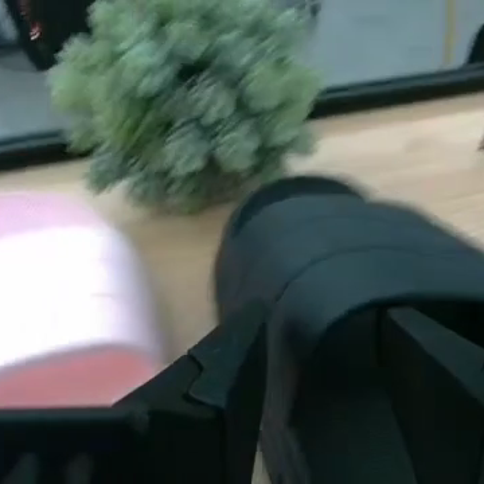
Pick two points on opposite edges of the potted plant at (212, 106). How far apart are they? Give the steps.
Physical size ≈ 13.6 cm
Endpoints: (55, 106), (311, 106)
Size in the image = 311 - 55 = 256 px
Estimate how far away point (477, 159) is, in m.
0.334
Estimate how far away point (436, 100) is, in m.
0.395
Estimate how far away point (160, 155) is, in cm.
21.8
